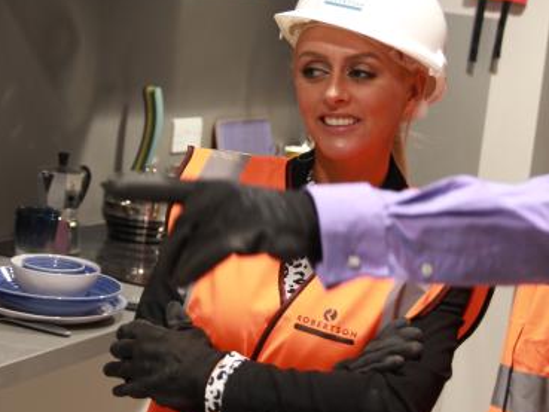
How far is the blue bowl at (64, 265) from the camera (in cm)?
231.6
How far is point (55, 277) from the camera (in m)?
2.250
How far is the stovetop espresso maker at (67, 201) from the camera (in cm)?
278.9
